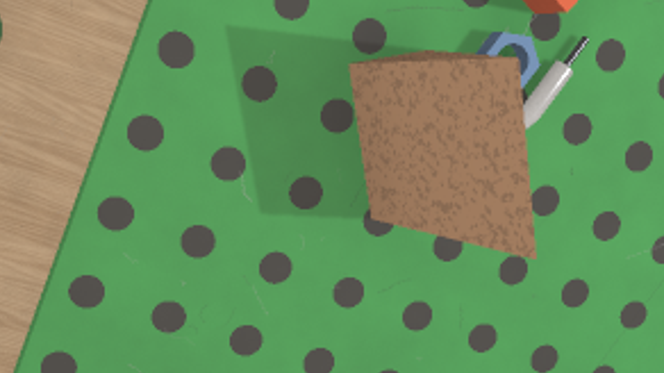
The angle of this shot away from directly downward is 16°.
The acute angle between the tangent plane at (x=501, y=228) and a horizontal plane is 69°.
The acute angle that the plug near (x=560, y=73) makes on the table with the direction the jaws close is 54°.
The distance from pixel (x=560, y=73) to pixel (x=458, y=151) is 98 millimetres.
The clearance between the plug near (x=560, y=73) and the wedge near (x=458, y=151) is 40 millimetres.
